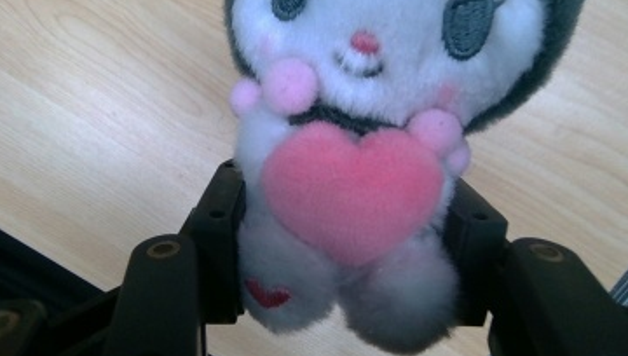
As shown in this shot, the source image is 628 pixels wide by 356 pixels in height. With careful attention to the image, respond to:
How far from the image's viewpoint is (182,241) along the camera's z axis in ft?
0.239

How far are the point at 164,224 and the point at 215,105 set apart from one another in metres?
0.082

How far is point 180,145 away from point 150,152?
0.76 inches

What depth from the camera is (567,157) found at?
23.4cm

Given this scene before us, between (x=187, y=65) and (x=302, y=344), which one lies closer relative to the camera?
(x=187, y=65)

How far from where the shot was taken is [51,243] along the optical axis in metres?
0.239

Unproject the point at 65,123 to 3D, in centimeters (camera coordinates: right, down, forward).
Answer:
(-15.4, -3.4, 22.7)

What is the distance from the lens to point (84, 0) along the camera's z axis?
0.216 metres

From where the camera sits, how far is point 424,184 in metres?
0.074

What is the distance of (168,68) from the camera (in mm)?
223

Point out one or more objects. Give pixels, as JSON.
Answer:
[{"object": "plush toy", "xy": [367, 138]}]

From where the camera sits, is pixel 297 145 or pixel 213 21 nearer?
pixel 297 145

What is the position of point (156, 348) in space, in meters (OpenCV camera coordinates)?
(-0.021, 0.022, 0.049)

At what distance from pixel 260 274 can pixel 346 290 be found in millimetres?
18

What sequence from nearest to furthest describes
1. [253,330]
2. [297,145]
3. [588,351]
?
[588,351]
[297,145]
[253,330]

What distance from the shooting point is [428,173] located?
7.4 centimetres

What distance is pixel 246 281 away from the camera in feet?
0.266

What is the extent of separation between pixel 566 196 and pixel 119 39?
0.943 feet
